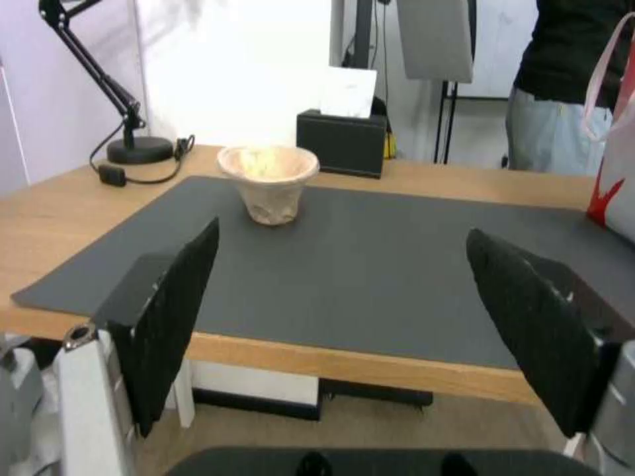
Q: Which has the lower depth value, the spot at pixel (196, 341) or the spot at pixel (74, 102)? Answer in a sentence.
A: Out of the spot at pixel (196, 341) and the spot at pixel (74, 102), closest to the camera is the spot at pixel (196, 341).
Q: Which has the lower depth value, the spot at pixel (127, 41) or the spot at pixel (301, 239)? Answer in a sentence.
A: Out of the spot at pixel (127, 41) and the spot at pixel (301, 239), closest to the camera is the spot at pixel (301, 239).
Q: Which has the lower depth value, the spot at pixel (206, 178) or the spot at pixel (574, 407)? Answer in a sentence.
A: Out of the spot at pixel (206, 178) and the spot at pixel (574, 407), closest to the camera is the spot at pixel (574, 407).
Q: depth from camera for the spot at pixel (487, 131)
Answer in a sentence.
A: By my estimate, the spot at pixel (487, 131) is 115.0 in from the camera.
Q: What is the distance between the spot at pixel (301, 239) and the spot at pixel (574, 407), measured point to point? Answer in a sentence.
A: Going straight from the spot at pixel (301, 239) to the spot at pixel (574, 407) covers 15.4 in.
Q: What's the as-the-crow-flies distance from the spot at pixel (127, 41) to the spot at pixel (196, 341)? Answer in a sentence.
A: The estimated distance from the spot at pixel (196, 341) to the spot at pixel (127, 41) is 32.3 in.
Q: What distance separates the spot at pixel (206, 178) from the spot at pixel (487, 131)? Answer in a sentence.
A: Between the spot at pixel (206, 178) and the spot at pixel (487, 131), the distance is 116.1 in.
